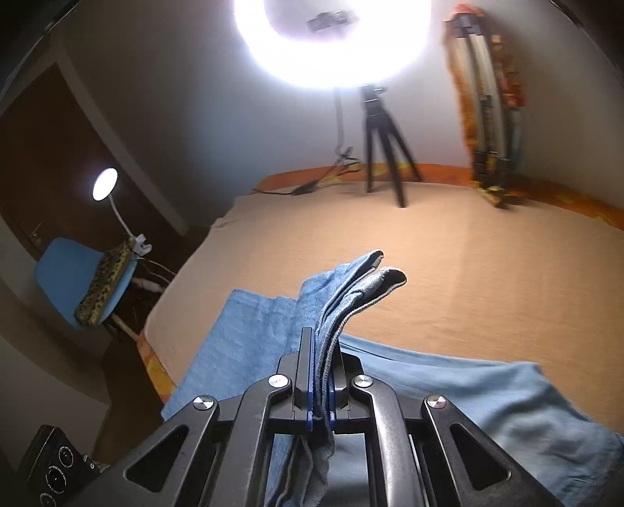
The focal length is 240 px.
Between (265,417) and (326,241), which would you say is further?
(326,241)

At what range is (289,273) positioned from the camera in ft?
1.250

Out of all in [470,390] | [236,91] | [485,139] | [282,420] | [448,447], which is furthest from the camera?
[236,91]

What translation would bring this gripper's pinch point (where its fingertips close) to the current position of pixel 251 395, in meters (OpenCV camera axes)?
(-0.021, 0.006, -0.059)

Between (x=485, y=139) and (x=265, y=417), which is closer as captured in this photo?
(x=265, y=417)

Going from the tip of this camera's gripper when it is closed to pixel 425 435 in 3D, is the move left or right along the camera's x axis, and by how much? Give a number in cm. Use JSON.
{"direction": "right", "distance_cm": 3.4}

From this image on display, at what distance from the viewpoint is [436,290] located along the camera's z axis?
0.258m

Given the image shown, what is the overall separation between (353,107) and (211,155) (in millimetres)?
554

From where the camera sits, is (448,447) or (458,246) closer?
(448,447)

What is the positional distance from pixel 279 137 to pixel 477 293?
0.541 m

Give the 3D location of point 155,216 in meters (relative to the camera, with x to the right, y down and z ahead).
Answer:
(-1.118, -0.367, 1.420)

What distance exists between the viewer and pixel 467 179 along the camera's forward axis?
0.354 metres

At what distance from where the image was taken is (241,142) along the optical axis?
609 mm

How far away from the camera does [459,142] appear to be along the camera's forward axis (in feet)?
1.094

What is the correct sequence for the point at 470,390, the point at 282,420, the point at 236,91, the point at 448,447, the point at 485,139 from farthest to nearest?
the point at 236,91
the point at 485,139
the point at 470,390
the point at 282,420
the point at 448,447

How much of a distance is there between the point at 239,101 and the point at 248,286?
46.0 cm

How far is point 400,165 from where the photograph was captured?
16.95 inches

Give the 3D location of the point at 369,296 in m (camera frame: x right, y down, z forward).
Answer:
(0.025, 0.013, 0.104)

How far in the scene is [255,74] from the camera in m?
0.396

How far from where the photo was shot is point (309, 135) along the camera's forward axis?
0.490 metres

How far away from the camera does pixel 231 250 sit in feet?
1.684

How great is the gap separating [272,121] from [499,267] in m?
0.552

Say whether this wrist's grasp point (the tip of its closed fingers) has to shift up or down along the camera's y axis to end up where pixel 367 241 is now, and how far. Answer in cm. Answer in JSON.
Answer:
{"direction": "up", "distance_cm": 7.5}

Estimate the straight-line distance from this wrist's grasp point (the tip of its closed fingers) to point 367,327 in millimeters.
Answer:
157

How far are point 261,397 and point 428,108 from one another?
462 millimetres

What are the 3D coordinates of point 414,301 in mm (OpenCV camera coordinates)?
(119, 40, 263)

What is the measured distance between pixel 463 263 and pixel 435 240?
56 mm
